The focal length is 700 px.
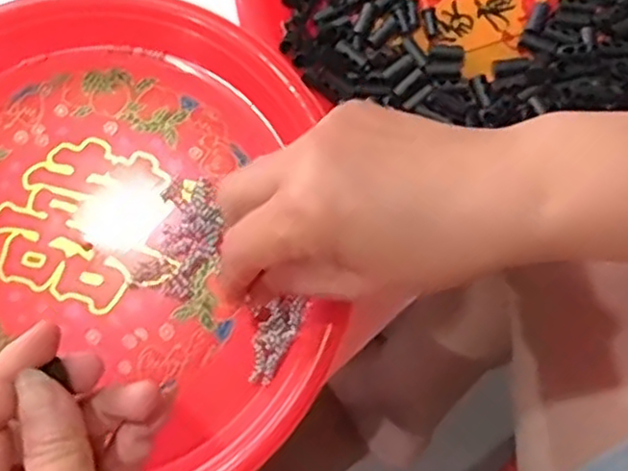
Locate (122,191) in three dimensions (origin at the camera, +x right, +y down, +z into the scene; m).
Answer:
(-0.098, -0.023, 0.347)

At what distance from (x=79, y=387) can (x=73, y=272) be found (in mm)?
113

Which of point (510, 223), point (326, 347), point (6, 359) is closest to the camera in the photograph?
point (6, 359)

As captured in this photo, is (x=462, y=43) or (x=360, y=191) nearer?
(x=360, y=191)

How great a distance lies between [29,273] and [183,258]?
77mm

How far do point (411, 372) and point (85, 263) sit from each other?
32.4 centimetres

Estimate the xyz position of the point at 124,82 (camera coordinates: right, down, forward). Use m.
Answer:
(-0.102, -0.082, 0.360)

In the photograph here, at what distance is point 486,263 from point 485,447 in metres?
0.546

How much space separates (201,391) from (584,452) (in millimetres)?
230

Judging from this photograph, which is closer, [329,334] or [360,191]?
[360,191]

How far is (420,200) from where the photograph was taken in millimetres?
243

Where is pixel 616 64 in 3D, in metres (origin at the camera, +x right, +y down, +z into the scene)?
(0.151, -0.087, 0.355)

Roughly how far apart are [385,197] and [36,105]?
0.699 ft

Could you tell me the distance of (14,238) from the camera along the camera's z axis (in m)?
0.341

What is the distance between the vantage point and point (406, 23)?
36.6cm

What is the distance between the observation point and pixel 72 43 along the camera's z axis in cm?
35.7

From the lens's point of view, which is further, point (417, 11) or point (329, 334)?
point (417, 11)

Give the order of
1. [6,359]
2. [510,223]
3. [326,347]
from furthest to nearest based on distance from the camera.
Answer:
[326,347], [510,223], [6,359]

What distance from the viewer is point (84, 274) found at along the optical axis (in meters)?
0.338

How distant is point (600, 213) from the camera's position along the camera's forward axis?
9.59 inches

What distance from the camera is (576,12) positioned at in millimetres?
367

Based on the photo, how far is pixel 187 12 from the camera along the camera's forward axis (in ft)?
1.108

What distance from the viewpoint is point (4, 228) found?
342mm
